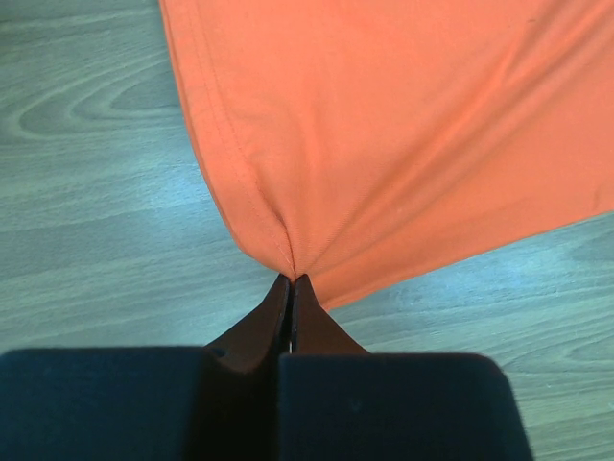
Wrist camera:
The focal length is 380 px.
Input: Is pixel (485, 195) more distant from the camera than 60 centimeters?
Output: No.
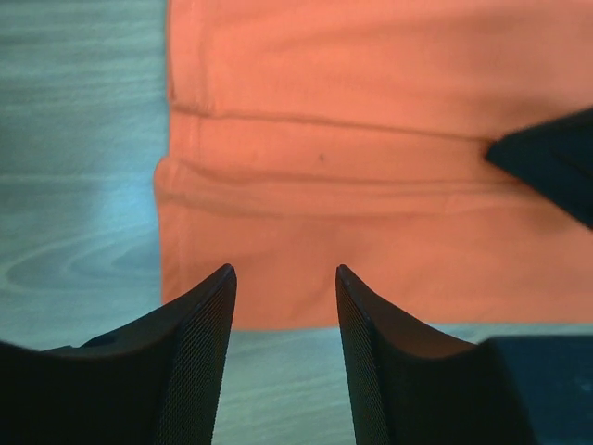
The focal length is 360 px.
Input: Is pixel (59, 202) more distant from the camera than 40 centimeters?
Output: No.
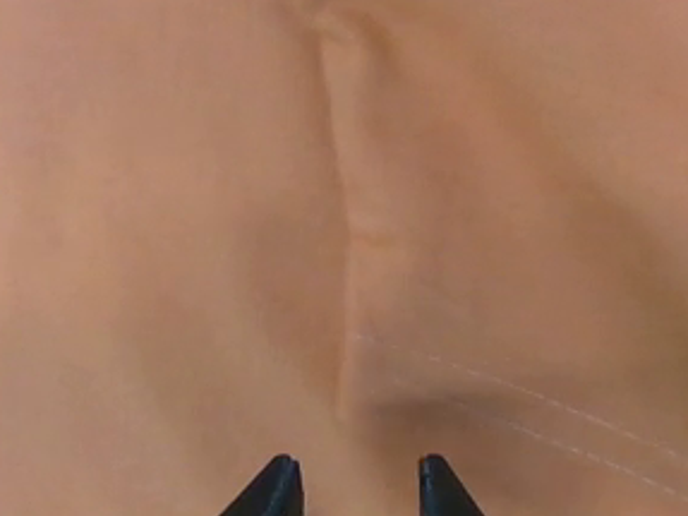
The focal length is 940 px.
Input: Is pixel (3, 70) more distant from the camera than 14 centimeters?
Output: Yes.
